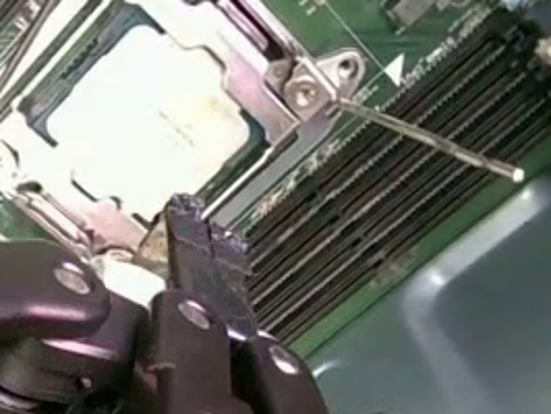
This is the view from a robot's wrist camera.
Please verify whether the lens is less than 10 cm from the spot at pixel (465, 255).
Answer: No.
Please verify whether the lens is less than 20 cm from the spot at pixel (123, 400).
Answer: Yes.
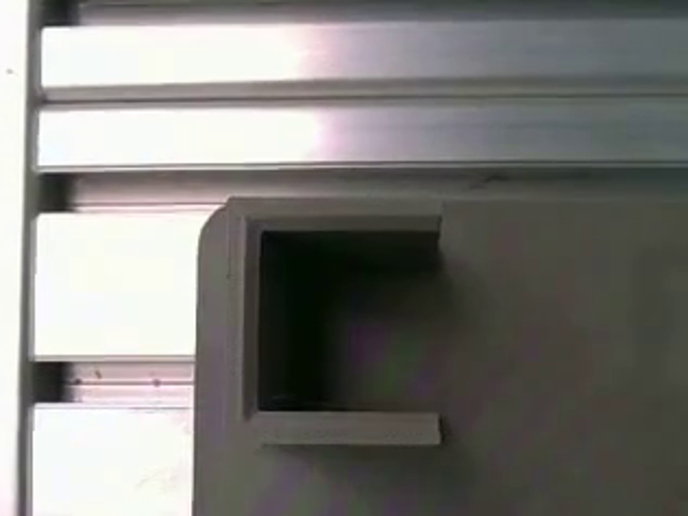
Please verify whether the lens is less than 9 cm from the spot at pixel (464, 214).
Answer: No.
Please verify whether the lens is less than 8 cm from the spot at pixel (527, 207).
Answer: No.
